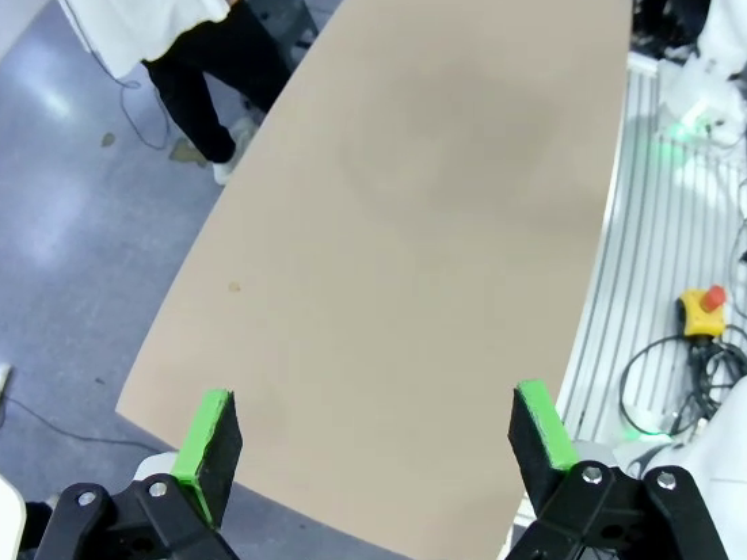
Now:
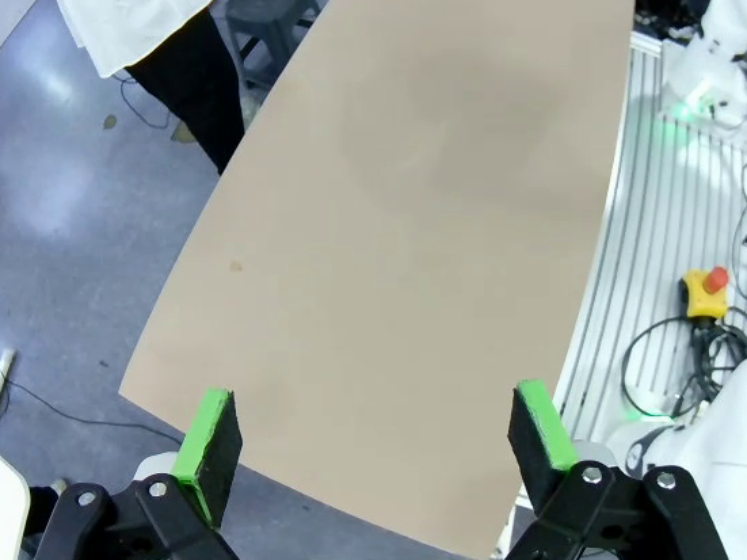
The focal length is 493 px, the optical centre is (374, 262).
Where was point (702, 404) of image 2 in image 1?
[701, 422]
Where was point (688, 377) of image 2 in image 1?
[686, 395]
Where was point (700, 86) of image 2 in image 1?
[696, 105]
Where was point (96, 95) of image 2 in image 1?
[95, 112]
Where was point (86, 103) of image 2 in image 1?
[84, 120]
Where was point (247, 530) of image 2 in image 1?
[244, 548]
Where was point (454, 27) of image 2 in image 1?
[453, 49]
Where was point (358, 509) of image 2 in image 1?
[356, 528]
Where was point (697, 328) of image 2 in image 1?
[695, 347]
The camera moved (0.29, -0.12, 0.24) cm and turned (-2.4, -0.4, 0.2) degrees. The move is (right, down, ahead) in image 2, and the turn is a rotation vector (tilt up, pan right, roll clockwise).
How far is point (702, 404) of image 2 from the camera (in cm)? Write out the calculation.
Same point in image 1: (701, 422)
Lens distortion: too large to triangulate
Depth ≈ 65.1 cm
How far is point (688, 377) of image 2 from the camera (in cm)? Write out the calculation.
Same point in image 1: (686, 395)
Lens distortion: too large to triangulate
Depth ≈ 72.3 cm
